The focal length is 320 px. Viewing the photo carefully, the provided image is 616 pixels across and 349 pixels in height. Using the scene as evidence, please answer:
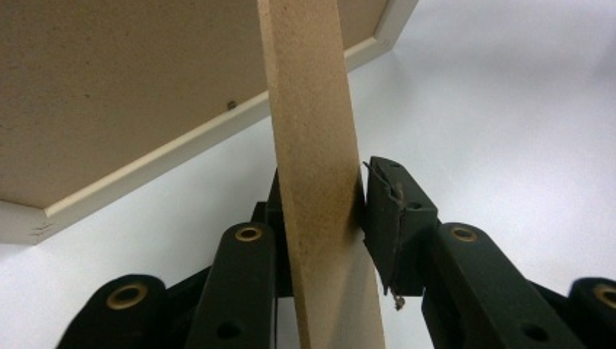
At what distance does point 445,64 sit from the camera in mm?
217

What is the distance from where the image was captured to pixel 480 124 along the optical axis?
0.194 meters

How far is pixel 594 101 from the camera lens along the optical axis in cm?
19.9

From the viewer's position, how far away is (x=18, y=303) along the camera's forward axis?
6.23 inches

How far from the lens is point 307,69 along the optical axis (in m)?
0.080

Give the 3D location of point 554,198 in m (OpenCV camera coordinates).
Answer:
(0.135, 0.013, 0.172)

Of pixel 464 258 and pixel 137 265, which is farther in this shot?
pixel 137 265

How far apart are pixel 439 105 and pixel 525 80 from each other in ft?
0.206

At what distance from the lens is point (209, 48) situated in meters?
0.142

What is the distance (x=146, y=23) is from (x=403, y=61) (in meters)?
0.165

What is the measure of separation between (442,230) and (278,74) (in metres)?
0.051

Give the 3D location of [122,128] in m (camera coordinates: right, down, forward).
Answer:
(-0.089, -0.022, 0.151)

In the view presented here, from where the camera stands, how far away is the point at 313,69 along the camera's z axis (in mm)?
83

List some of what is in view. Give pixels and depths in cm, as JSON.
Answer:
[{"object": "brown fold-out stand", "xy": [313, 146], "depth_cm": 7.8}]

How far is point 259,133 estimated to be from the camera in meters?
0.198

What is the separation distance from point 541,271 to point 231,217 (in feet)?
0.530

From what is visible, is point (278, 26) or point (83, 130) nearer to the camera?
point (278, 26)

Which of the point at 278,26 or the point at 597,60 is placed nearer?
the point at 278,26
